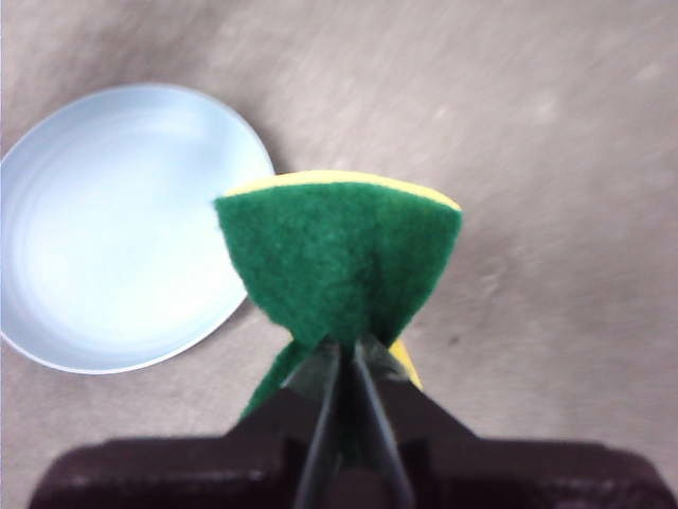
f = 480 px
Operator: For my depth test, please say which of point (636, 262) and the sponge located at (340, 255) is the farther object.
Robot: point (636, 262)
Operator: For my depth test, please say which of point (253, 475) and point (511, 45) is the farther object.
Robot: point (511, 45)
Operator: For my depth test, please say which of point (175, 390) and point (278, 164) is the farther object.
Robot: point (278, 164)
